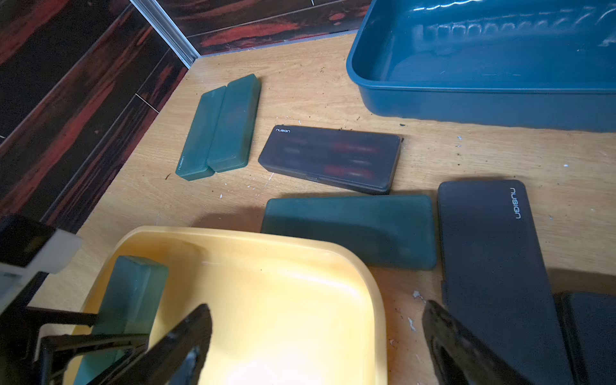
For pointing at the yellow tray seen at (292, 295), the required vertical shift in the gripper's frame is down.
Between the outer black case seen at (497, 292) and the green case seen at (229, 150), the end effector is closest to the outer black case.
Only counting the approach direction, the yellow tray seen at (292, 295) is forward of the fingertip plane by 11 cm.
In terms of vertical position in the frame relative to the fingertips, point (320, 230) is further up.
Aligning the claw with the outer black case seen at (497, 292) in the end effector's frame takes 14 cm to the right and 5 cm down.
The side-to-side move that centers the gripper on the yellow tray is 3 cm to the left.
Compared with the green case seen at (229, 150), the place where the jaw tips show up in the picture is lower.
